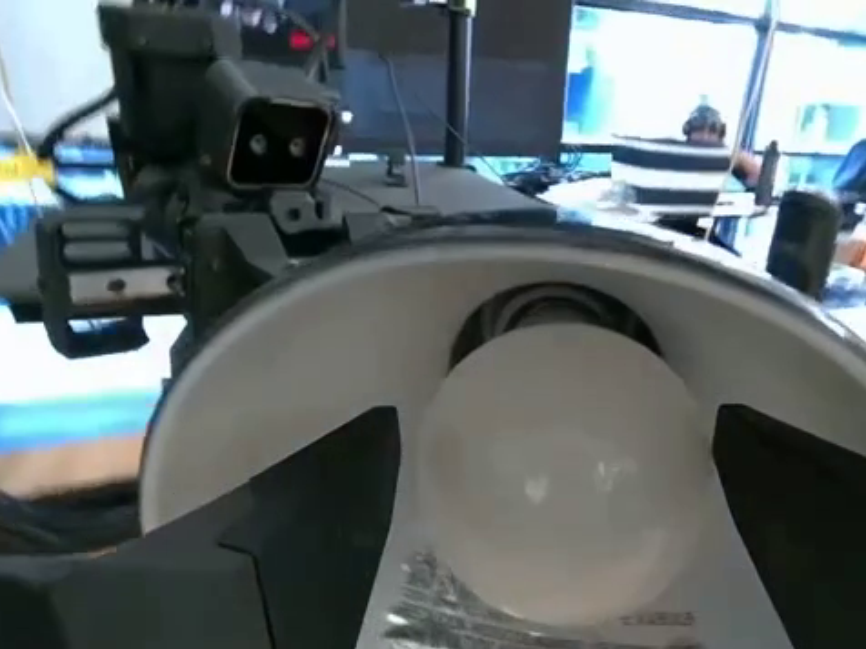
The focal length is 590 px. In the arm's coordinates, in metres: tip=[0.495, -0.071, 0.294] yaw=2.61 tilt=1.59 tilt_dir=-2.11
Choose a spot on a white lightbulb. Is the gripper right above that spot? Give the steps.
White lightbulb: pixel (548, 475)
Going straight down, the gripper lands at: (549, 550)
Offset right in the image: about 0.000 m
Offset up in the image: about 0.007 m
Image right, in the arm's axes = (cos(yaw), sin(yaw)) = (cos(2.61), sin(2.61)) = (-0.862, 0.507)
Image up, in the arm's axes = (-sin(yaw), cos(yaw)) = (-0.507, -0.862)
Move = offset right * image right + offset up * image up = 0.000 * (-0.862, 0.507) + 0.007 * (-0.507, -0.862) = (-0.004, -0.006) m
Goal = tip + move = (0.495, -0.071) + (-0.004, -0.006) = (0.491, -0.077) m
Length of the move = sqrt((-0.004)^2 + (-0.006)^2) = 0.007 m
Lined up (within 0.02 m)? 0.007 < 0.02, so yes
